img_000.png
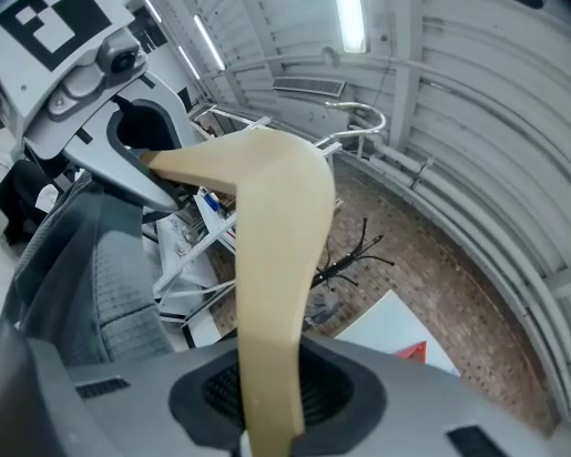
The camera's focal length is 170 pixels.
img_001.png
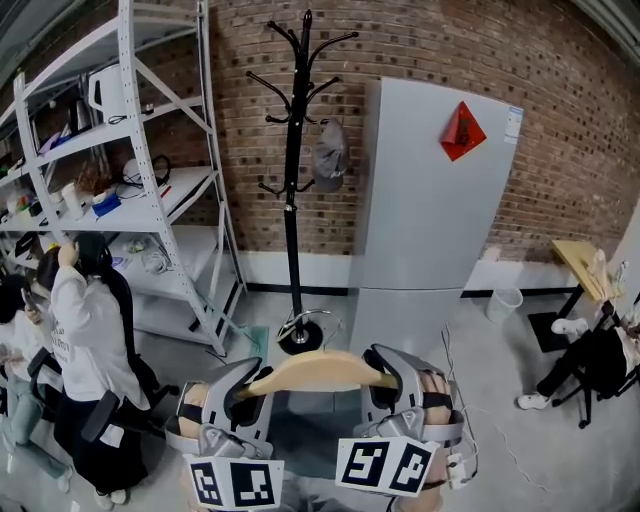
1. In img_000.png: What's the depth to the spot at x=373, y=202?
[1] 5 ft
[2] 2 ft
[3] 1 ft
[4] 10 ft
[1]
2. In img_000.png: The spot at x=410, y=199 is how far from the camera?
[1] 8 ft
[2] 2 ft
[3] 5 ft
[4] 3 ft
[3]
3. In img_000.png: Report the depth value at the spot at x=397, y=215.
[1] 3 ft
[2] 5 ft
[2]
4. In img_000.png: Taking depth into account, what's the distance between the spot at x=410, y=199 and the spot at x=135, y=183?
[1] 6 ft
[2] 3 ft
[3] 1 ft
[1]
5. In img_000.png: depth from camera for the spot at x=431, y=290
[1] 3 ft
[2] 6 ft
[1]
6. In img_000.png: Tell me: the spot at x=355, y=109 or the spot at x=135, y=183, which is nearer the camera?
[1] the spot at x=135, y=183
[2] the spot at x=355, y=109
[1]
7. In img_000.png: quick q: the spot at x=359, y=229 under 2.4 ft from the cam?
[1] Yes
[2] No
[2]
